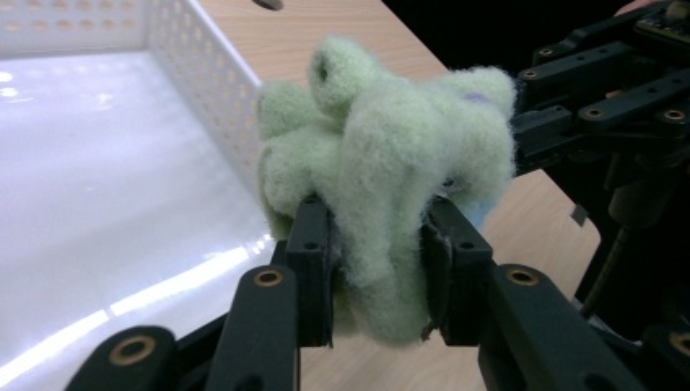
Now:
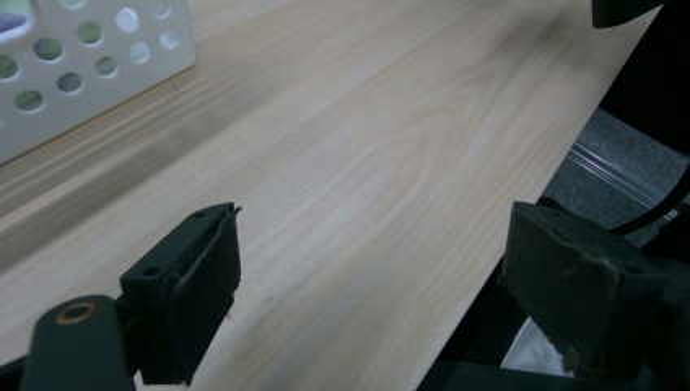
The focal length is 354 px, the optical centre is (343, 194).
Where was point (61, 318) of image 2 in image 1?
on the gripper
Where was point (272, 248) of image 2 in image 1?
out of view
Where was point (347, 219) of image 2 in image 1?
out of view
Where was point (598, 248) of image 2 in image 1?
on the gripper
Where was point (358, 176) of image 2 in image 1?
out of view
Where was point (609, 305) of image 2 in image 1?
on the gripper
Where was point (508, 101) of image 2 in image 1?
hidden
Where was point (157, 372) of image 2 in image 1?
on the gripper
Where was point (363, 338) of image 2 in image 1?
out of view
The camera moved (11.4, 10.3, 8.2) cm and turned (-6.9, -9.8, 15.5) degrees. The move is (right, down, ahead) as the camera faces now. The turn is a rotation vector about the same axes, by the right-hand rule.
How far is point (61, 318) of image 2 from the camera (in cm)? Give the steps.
Match in image 1: it moves with the camera, so can't triangulate
Depth ≈ 5.8 cm
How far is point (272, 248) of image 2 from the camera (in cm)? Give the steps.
Match in image 1: out of view, so can't triangulate
Depth ≈ 13.5 cm
